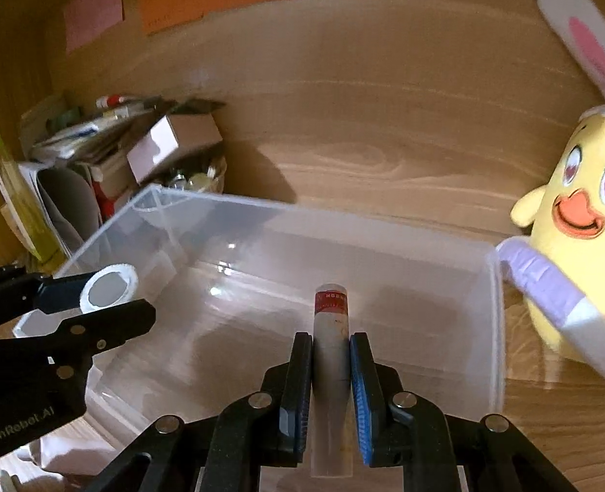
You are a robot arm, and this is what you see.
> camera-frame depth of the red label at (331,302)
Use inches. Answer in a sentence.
The red label at (331,302) lies at roughly 5.2 inches from the camera.
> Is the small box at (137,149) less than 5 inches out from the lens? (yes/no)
No.
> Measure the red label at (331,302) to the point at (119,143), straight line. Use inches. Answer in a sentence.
The estimated distance from the point at (119,143) to the red label at (331,302) is 9.5 inches.
